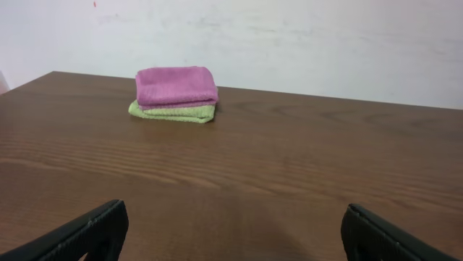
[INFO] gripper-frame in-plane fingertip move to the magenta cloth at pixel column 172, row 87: left by 120 millimetres and down by 56 millimetres
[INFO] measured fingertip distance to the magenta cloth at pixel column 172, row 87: 408 millimetres
